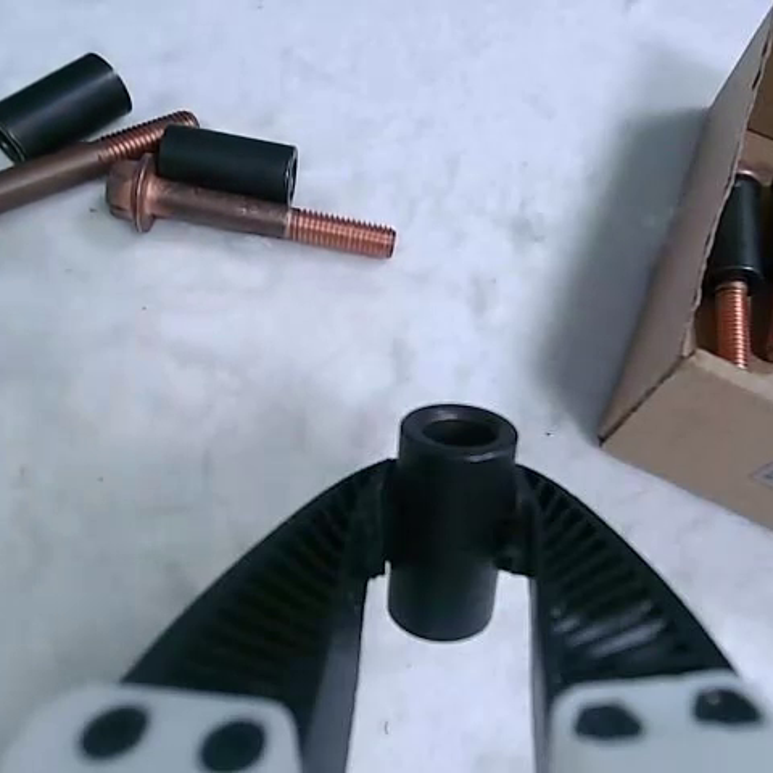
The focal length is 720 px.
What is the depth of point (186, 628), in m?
0.089
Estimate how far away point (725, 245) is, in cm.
21.3
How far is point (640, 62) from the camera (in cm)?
27.7
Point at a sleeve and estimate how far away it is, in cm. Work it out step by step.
Pixel: (453, 533)
Endpoints: (459, 405), (459, 640)
Size in pixels = 640 - 405 = 235 px
True size: about 4.1 cm
Depth = focal length * true size / size in pixels = 720 * 4.1 / 235 = 12.6 cm
